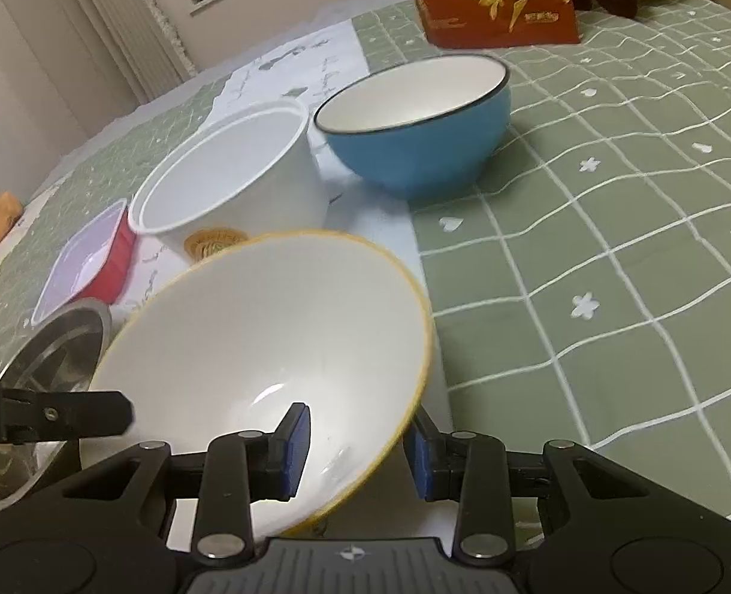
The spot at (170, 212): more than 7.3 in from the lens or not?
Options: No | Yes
Yes
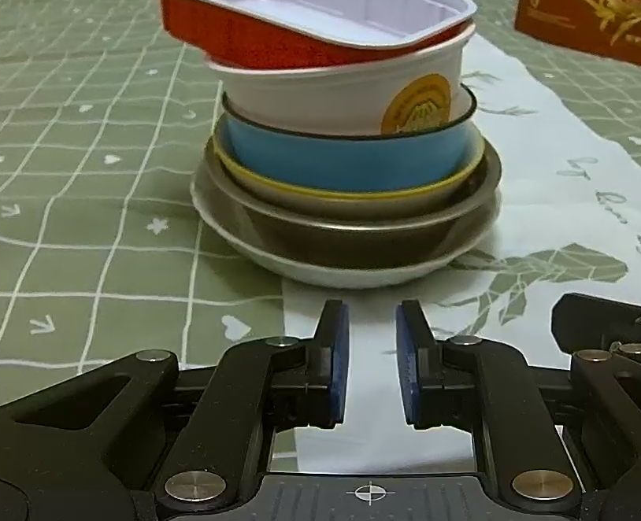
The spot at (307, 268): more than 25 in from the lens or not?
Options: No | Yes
No
